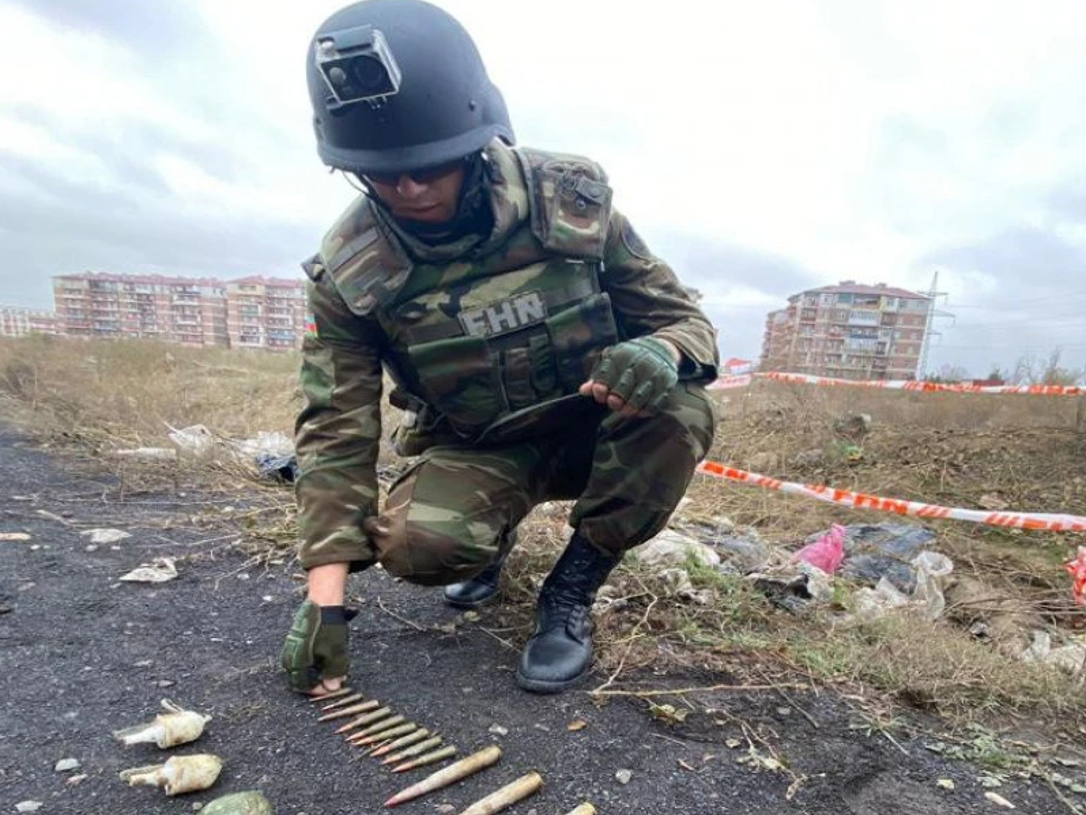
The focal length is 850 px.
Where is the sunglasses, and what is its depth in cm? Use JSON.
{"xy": [415, 173], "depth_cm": 115.0}
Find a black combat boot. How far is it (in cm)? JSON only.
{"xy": [565, 619], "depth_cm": 135.0}
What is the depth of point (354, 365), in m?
1.309
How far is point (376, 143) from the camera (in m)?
1.139
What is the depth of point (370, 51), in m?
1.086
